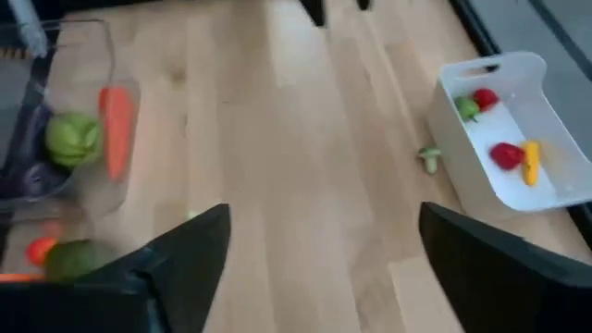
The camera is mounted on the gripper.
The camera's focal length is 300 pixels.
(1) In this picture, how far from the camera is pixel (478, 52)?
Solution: Approx. 20 inches.
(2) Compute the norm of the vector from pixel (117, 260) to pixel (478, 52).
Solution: Approx. 23 inches.
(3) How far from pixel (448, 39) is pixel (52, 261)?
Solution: Approx. 25 inches.
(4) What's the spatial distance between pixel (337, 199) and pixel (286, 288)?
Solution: Approx. 5 inches.
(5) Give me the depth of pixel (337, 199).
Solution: Approx. 16 inches.
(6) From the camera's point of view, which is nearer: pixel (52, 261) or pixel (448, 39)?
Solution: Pixel (52, 261).
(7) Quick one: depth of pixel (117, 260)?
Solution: Approx. 3 inches.
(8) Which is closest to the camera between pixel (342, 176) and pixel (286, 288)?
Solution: Pixel (286, 288).
